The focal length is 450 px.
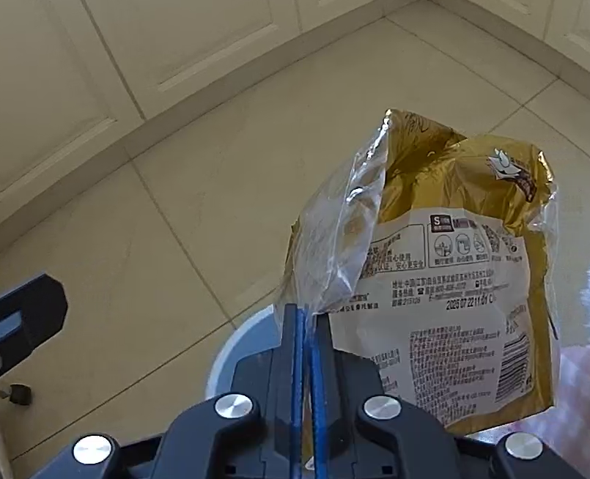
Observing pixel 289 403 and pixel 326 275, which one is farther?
pixel 326 275

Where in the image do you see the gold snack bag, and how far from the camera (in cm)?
(439,286), 12.8 cm

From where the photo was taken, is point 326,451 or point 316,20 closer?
point 326,451

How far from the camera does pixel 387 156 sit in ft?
0.43

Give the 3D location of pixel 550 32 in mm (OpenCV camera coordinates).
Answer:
(615, -487, 879)

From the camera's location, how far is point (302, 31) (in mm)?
1039

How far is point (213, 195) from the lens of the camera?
935 millimetres

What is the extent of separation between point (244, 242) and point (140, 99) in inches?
15.43

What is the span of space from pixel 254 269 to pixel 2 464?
652mm

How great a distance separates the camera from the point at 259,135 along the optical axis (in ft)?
3.27

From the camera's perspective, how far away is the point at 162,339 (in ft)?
2.59

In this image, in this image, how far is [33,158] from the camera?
84.3 centimetres

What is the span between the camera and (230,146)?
0.99 meters

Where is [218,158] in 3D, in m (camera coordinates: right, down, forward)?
(-0.169, -0.178, 0.982)

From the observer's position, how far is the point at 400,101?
0.99 m

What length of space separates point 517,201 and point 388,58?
1.04 meters

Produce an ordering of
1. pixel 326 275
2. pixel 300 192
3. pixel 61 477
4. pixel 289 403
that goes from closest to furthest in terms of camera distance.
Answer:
pixel 61 477, pixel 289 403, pixel 326 275, pixel 300 192

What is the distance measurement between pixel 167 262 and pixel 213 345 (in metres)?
0.20
